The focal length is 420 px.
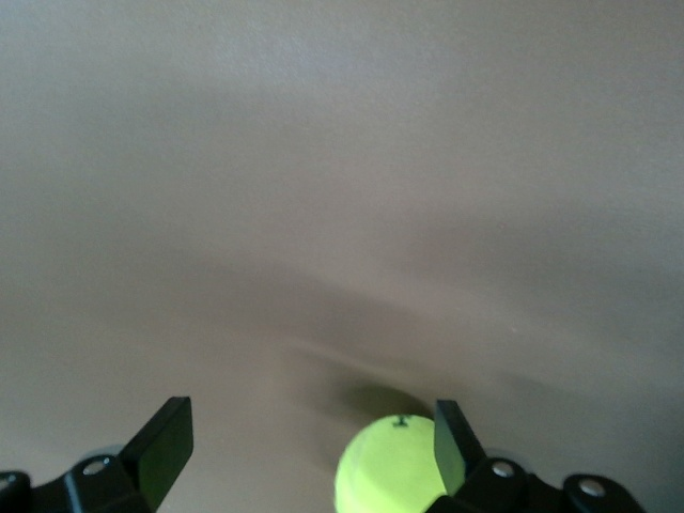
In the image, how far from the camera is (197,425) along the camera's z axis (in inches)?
9.76

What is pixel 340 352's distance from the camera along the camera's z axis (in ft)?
0.694

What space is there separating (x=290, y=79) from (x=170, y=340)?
15.7cm

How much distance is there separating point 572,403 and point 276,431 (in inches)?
6.06

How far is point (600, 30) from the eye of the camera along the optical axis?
152 mm

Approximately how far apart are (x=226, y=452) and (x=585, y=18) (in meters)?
0.278

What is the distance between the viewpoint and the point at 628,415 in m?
0.183

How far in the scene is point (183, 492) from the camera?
26.5 cm

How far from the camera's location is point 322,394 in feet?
0.724

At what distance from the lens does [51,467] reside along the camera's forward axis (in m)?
0.292

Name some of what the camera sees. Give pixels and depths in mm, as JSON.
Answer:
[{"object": "ball", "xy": [389, 468], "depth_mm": 162}]

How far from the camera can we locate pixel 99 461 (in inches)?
4.36

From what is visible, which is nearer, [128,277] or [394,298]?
[394,298]

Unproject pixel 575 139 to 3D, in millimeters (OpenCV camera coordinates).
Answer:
(91, -47, 162)

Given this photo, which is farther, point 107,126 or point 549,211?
point 107,126

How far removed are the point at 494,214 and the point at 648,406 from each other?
0.358 feet

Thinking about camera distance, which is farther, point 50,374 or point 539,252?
point 50,374

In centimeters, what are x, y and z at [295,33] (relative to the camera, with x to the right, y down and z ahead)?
(-2.1, -9.8, 17.9)
